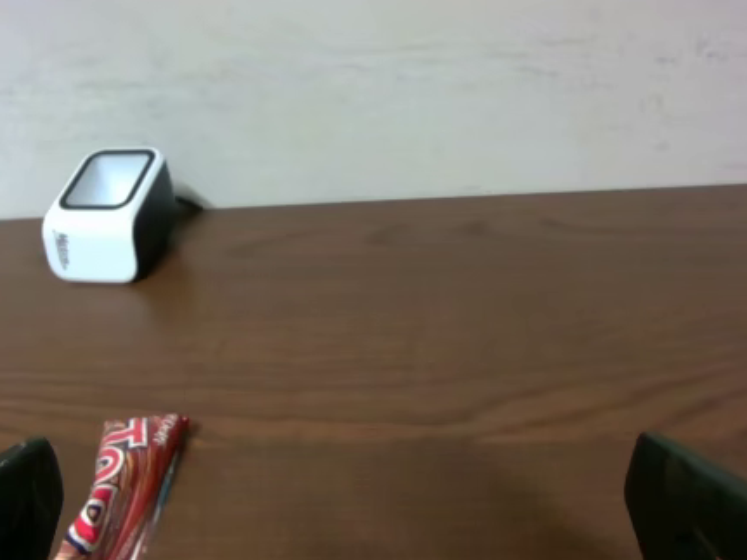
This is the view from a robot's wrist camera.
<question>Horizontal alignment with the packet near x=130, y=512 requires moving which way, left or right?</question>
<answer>left</answer>
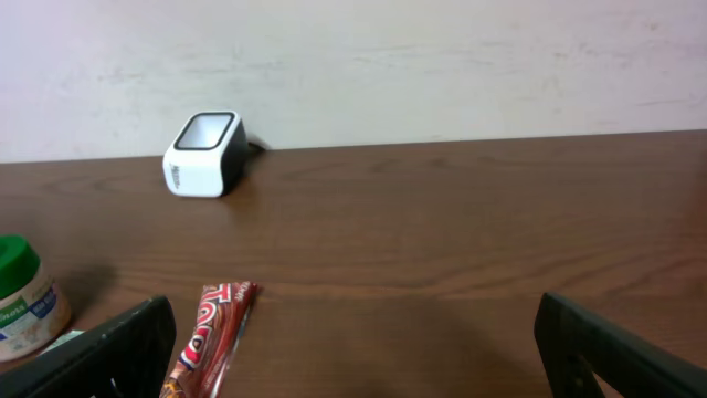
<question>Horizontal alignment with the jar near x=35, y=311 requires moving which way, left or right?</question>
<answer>left</answer>
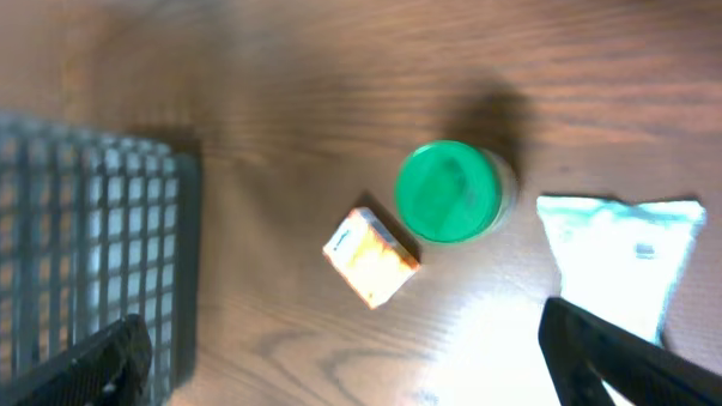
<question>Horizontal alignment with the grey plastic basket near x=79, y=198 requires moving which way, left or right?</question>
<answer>left</answer>
